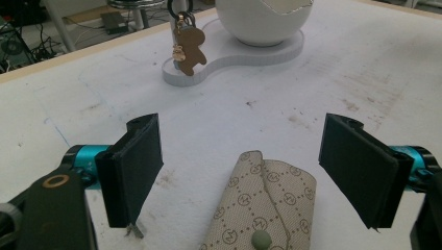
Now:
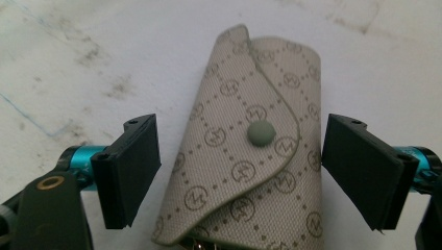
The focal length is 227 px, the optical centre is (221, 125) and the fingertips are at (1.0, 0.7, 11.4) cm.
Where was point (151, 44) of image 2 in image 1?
[193, 146]
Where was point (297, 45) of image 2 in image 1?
[298, 169]
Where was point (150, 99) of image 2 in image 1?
[186, 191]
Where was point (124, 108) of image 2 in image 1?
[166, 196]
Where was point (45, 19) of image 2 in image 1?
[123, 117]
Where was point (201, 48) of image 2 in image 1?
[229, 154]
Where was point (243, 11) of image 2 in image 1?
[263, 128]
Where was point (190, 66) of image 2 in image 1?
[219, 168]
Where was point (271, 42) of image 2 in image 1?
[278, 165]
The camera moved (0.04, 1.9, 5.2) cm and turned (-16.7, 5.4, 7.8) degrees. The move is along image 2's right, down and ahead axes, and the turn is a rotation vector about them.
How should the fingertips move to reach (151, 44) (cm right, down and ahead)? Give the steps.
Same point in image 1: (193, 146)
Lens distortion: small
Corrected for the turn = (193, 146) rotated by (16.7, -5.4, -7.8) degrees = (169, 84)
Parallax in y = 84 - 44 = 40 px
Pixels from centre = 84 - 125 = -41 px
Depth = (focal length * move down - pixels from centre * move ahead) / parallax = (227 * 1.9 - (-41) * 5.2) / 40 = (431.3 - (-213.2)) / 40 = 644.5 / 40 = 16.1 cm
Right of the camera = (x - centre x) * depth / focal length = (151 - 221) * 16.1 / 227 = -5.0 cm
Down from the camera = (y - centre y) * depth / focal length = (44 - 125) * 16.1 / 227 = -5.7 cm
From the fingertips = (right, down, depth) - fingertips = (-5.0, -5.7, 16.1) - (1.0, 0.7, 11.4) = (-6.0, -6.4, 4.7) cm
Between the fingers? no
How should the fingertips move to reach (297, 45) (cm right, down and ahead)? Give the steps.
Same point in image 1: (298, 169)
Lens distortion: small
Corrected for the turn = (298, 169) rotated by (16.7, -5.4, -7.8) degrees = (275, 93)
Parallax in y = 93 - 45 = 48 px
Pixels from centre = 93 - 125 = -32 px
Depth = (focal length * move down - pixels from centre * move ahead) / parallax = (227 * 1.9 - (-32) * 5.2) / 48 = (431.3 - (-166.4)) / 48 = 597.7 / 48 = 12.5 cm
Right of the camera = (x - centre x) * depth / focal length = (297 - 221) * 12.5 / 227 = 4.2 cm
Down from the camera = (y - centre y) * depth / focal length = (45 - 125) * 12.5 / 227 = -4.4 cm
From the fingertips = (right, down, depth) - fingertips = (4.2, -4.4, 12.5) - (1.0, 0.7, 11.4) = (3.2, -5.1, 1.1) cm
Between the fingers? no
